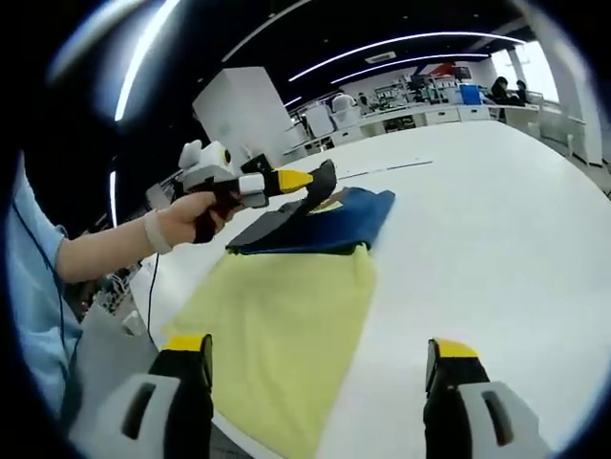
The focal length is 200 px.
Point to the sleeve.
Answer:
(323, 182)

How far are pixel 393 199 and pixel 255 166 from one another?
2.67 metres

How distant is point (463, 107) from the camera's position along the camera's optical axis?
51.86 inches

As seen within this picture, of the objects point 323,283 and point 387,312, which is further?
point 323,283

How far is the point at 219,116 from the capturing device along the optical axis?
2421mm

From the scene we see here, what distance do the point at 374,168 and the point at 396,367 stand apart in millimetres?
478

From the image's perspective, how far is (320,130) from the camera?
7.392 feet

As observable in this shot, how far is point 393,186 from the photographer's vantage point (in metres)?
0.36

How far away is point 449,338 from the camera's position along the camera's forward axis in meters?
0.12

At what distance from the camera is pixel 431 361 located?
0.08 m

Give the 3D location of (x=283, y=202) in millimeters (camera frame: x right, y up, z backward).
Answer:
(-99, 125, -567)

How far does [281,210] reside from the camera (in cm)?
48.6

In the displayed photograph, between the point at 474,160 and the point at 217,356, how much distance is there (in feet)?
1.91

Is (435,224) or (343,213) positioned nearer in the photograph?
(435,224)

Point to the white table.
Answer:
(496, 220)

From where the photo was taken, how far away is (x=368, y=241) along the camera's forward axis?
0.784 feet

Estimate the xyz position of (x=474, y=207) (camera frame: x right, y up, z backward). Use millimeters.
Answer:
(219, 54, -214)

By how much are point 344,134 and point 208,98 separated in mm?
2329

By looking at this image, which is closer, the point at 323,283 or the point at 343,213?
the point at 323,283
